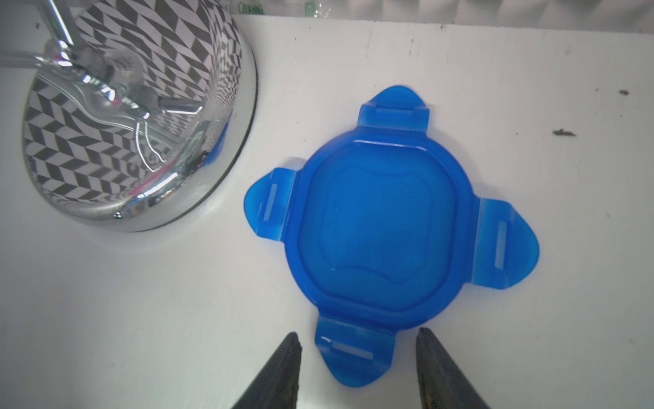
The sideways and vertical offset from the gripper's axis to the blue lid is 2 cm to the right and 4 cm up.
Along the gripper's pointing direction, the blue lid lies ahead of the fingertips by 3 cm.
